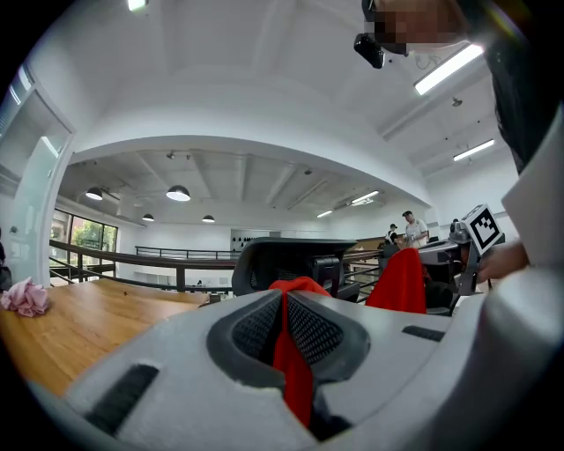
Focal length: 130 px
### Need depth of the spot at pixel (258, 169) from the camera.
Maybe 4.44 metres.

### Need depth of the spot at pixel (297, 186) from the camera.
Maybe 5.42 metres.

### Need depth of the spot at pixel (342, 178) from the camera.
Maybe 4.50 metres.

